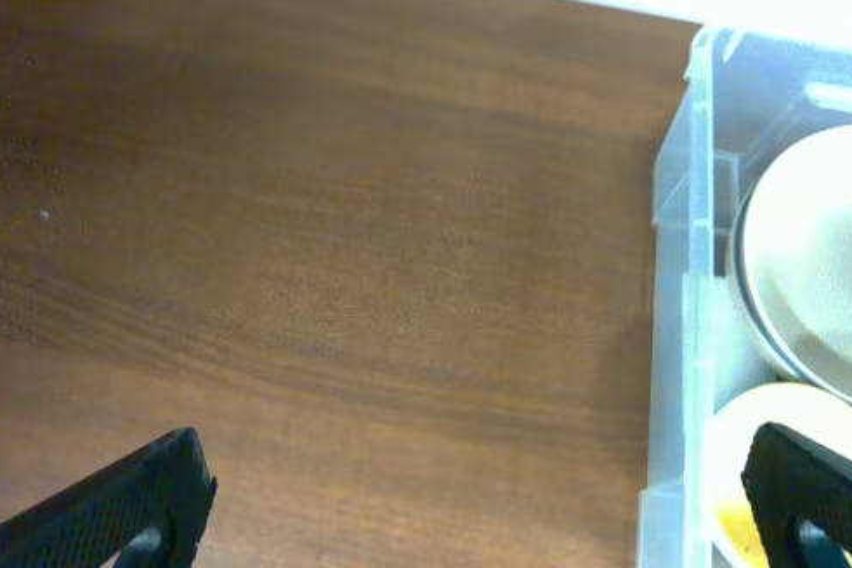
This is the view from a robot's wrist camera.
Could you tell me the side and height adjustment to line the gripper up with the container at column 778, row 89? Reply in plain English.
Move 21.3 cm right and 0.3 cm up.
Is the gripper going to be short of the container even after moving 21 cm in the direction it points? Return a boolean.
true
